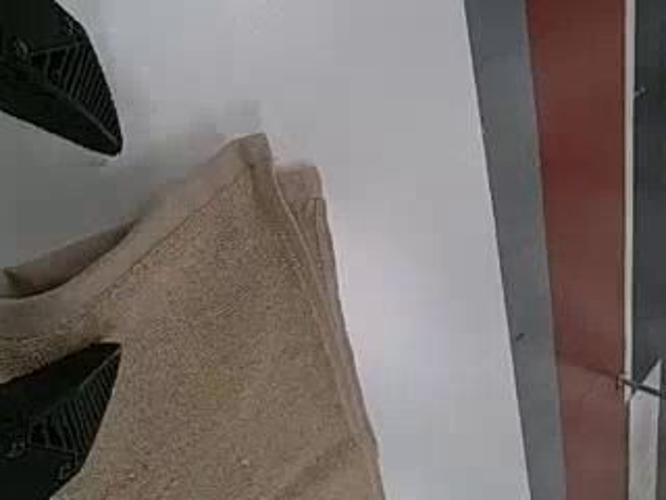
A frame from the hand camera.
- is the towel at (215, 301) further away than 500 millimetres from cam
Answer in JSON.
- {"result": false}
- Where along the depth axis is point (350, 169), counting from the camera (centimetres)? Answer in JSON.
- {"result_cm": 27.0}
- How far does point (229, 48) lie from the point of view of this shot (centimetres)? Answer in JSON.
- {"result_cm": 21.0}
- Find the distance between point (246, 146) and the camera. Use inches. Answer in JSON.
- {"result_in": 8.6}
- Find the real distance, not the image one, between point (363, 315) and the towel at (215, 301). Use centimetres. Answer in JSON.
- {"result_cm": 10.8}
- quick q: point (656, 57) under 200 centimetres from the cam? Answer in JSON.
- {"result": false}
